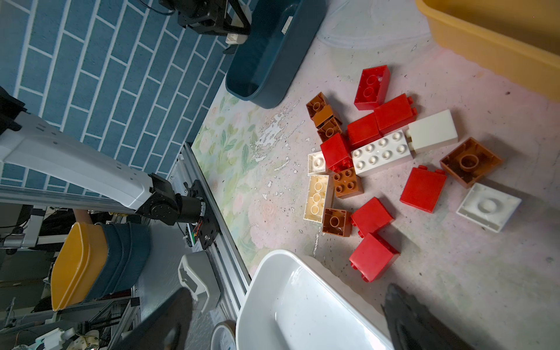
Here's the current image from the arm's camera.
<question>How big is the sideways gap from the hand to the lone white brick at [487, 206], and which way in cm?</question>
<answer>18.6cm to the right</answer>
<question>Question for the scene: gripper goes 4cm ahead in its facing direction — is the lone white brick at [487, 206] still beyond it? (yes/no)</question>
<answer>Yes</answer>
<question>For the next grasp on the red brick at [422, 188], shift left or shift right?</question>
<answer>Right</answer>
<question>Along the direction of approach, how far does the red brick at [422, 188] lie ahead of the tips in cm?</question>
<answer>12.3cm</answer>
